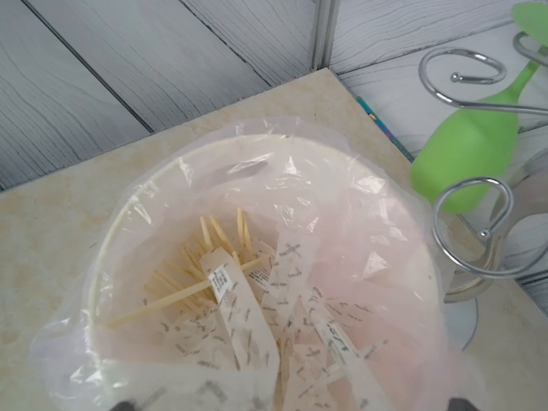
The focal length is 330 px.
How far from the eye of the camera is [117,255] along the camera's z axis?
0.188 metres

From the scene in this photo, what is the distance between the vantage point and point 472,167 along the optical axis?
0.304 metres

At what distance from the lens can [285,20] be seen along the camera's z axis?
0.547 m

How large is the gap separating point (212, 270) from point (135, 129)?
1.333ft

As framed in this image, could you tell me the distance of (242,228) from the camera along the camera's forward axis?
0.244m

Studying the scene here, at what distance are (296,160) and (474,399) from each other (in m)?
0.349

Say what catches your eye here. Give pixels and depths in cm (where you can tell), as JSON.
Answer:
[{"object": "pinkish liner bag", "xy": [389, 233], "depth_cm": 20.6}, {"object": "white bin", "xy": [113, 253], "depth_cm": 18.8}, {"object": "green glass", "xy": [467, 150]}]

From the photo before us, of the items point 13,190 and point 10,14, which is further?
point 13,190

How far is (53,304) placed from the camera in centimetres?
41.4

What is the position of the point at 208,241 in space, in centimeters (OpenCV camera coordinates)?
(-4.5, 2.5, 23.5)

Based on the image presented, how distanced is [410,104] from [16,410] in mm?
630

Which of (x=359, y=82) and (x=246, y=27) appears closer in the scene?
(x=246, y=27)

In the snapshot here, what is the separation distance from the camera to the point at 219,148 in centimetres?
21.8

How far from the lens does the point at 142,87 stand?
0.513 m

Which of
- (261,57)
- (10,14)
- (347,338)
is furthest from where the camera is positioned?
(261,57)

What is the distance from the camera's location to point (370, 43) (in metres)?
0.546

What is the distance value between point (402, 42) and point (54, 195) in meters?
0.550

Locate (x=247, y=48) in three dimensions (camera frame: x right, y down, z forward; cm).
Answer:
(-4.1, -23.6, 55.3)
